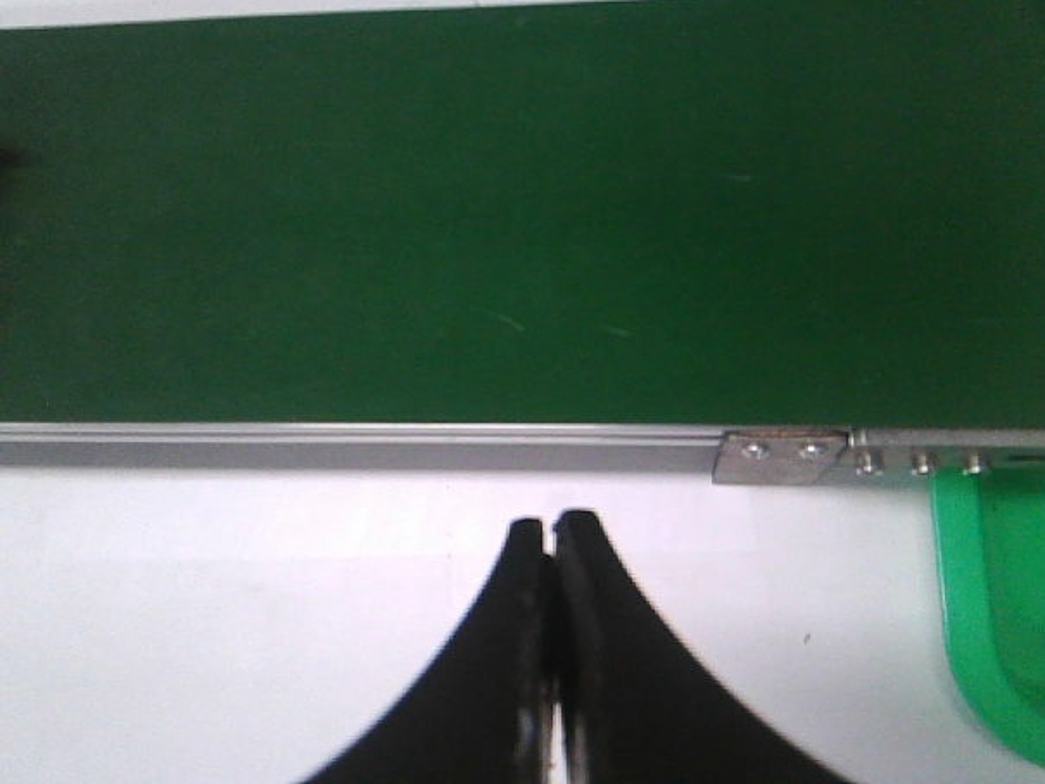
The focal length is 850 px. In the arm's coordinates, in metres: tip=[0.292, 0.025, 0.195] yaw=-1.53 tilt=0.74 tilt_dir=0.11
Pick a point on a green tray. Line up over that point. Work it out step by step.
Green tray: pixel (1026, 612)
Where the gripper would land: (600, 634)
Error right in the picture: about 0.136 m
Error up in the picture: about 0.007 m
Picture right, in the arm's axes = (cos(yaw), sin(yaw)) = (cos(-1.53), sin(-1.53)) = (0.041, -0.999)
Picture up, in the arm's axes = (-sin(yaw), cos(yaw)) = (0.999, 0.041)
Move = error right * picture right + error up * picture up = 0.136 * (0.041, -0.999) + 0.007 * (0.999, 0.041) = (0.013, -0.136) m
New position = tip + move = (0.292, 0.025) + (0.013, -0.136) = (0.305, -0.111) m
Length of the move = sqrt(0.013^2 + (-0.136)^2) = 0.137 m
Lined up already (within 0.02 m)? 0.137 >= 0.02, so no
